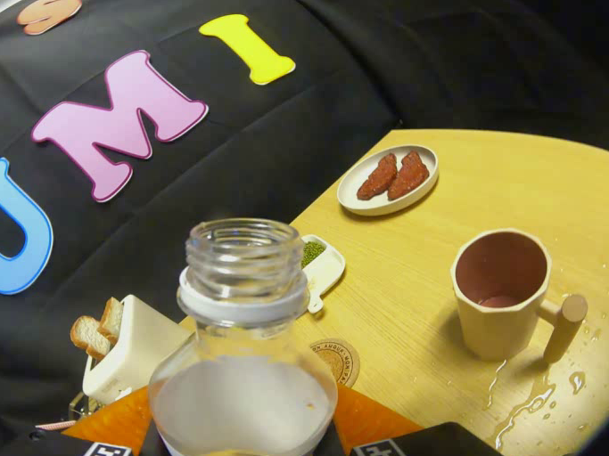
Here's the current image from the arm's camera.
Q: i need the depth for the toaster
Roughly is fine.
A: 27 centimeters.
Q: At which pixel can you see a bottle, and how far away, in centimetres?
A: (242, 371), 8 centimeters
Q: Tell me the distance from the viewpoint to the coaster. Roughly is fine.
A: 29 centimeters.
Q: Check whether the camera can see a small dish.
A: Yes.
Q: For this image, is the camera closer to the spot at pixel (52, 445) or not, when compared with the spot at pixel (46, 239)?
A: Yes.
